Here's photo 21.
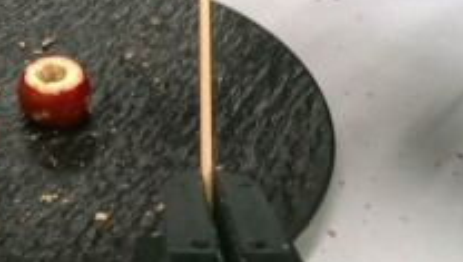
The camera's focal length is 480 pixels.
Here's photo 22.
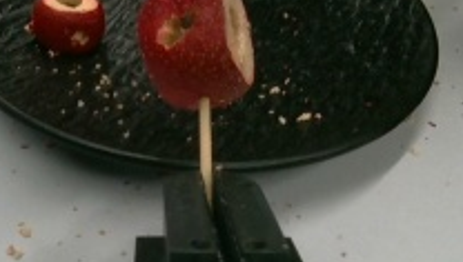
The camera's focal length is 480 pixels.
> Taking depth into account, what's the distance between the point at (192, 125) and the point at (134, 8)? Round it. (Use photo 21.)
0.09m
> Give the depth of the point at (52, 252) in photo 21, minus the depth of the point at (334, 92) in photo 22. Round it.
-0.05m
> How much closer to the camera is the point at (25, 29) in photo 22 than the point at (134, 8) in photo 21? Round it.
0.07m
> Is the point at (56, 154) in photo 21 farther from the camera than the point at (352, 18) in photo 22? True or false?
False
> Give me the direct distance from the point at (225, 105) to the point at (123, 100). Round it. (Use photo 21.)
0.05m
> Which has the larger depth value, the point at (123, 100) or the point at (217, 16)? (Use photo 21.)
The point at (217, 16)
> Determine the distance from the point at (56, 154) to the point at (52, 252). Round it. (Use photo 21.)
0.05m
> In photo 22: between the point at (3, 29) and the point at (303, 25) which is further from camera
The point at (303, 25)
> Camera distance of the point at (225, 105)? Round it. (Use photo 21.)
0.23m
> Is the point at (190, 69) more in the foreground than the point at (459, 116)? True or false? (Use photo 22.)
True
